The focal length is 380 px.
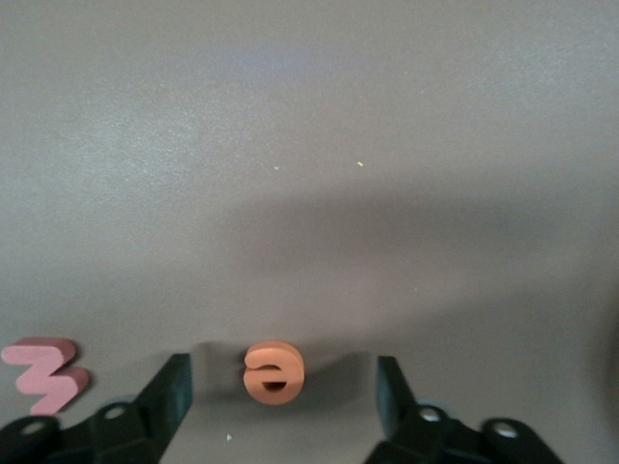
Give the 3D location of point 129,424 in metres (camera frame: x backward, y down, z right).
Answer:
(-0.105, 0.054, -0.052)

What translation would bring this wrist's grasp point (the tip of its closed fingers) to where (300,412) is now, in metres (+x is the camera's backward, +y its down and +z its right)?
(0.000, 0.019, 0.006)

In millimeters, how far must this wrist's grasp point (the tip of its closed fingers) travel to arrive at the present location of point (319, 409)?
23

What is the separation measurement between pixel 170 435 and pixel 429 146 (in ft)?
0.475

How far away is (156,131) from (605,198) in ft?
0.607

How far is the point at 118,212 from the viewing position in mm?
153

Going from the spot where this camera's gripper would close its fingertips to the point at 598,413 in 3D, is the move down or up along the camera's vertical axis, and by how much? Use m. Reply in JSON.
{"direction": "down", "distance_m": 0.020}

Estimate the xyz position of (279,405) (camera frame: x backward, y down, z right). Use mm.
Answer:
(-164, 76, -14)

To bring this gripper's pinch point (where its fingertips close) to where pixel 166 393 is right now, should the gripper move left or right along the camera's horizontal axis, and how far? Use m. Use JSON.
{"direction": "left", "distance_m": 0.039}

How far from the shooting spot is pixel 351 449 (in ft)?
0.546

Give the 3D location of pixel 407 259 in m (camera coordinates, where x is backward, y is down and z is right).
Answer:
(-0.155, 0.011, 0.040)

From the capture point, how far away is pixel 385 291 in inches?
6.19

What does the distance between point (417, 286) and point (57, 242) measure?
0.498 feet

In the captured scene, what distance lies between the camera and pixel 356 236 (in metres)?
0.154

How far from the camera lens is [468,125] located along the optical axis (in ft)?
0.488

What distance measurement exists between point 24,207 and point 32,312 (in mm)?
45

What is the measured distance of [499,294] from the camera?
0.157 metres

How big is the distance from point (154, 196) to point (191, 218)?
17 millimetres

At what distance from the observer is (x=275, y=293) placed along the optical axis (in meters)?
0.157

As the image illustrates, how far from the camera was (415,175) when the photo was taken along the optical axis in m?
0.151

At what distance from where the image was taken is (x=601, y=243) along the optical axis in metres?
0.155

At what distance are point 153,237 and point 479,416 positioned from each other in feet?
0.529
